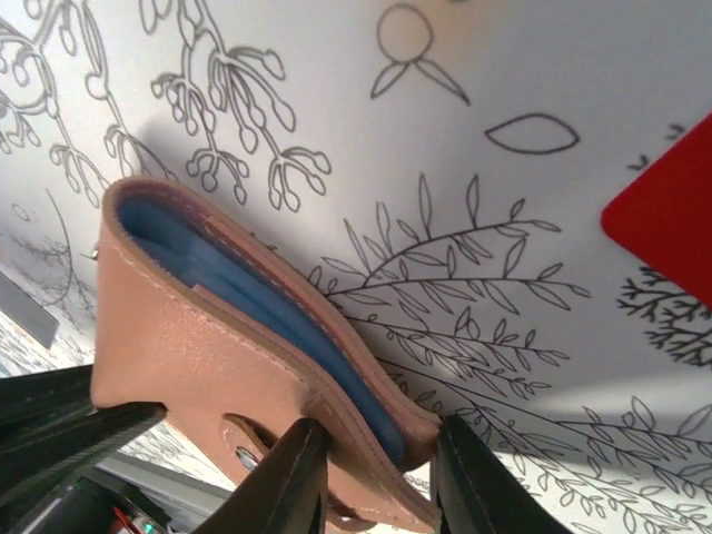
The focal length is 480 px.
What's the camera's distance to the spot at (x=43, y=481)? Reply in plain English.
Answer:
The camera is 13.7 cm from the spot at (x=43, y=481).
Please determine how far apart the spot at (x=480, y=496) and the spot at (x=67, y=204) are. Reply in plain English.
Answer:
About 11.2 cm apart.
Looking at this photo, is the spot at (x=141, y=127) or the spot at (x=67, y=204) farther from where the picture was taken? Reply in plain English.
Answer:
I'd go with the spot at (x=67, y=204).
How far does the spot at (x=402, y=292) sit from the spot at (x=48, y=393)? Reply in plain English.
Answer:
It's about 10.9 cm.
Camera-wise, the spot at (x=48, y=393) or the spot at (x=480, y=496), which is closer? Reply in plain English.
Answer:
Pretty sure it's the spot at (x=480, y=496).
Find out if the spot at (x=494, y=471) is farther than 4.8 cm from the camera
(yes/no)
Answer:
Yes.
